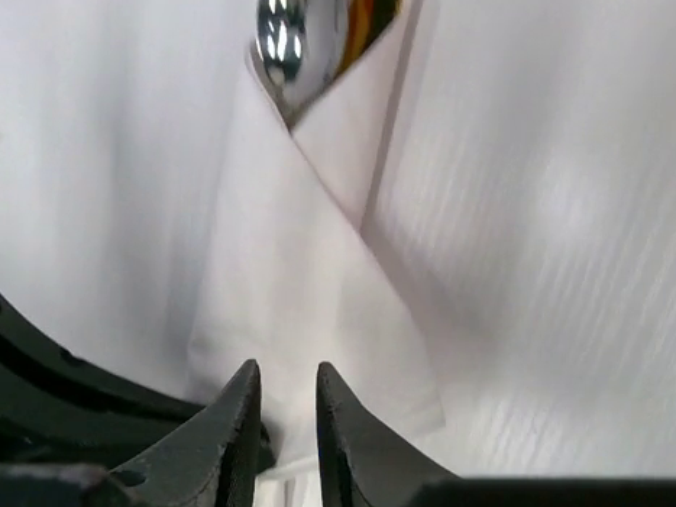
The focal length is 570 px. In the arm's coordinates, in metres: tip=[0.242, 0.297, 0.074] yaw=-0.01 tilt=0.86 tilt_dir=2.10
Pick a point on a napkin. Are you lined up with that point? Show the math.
Napkin: pixel (297, 294)
Going straight down, the gripper lands at: (367, 337)
Gap right in the picture ≈ -0.026 m
Gap up in the picture ≈ 0.013 m
Picture right, in the arm's axes = (cos(yaw), sin(yaw)) = (cos(-0.01), sin(-0.01)) = (1.000, -0.010)
Picture up, in the arm's axes = (-sin(yaw), cos(yaw)) = (0.010, 1.000)
Move = gap right × picture right + gap up × picture up = -0.026 × (1.000, -0.010) + 0.013 × (0.010, 1.000) = (-0.026, 0.013) m
Goal = tip + move = (0.242, 0.297) + (-0.026, 0.013) = (0.216, 0.310) m
Distance to move = √((-0.026)² + 0.013²) = 0.029 m
Lined up (within 0.02 m)? 0.029 ≥ 0.02, so no
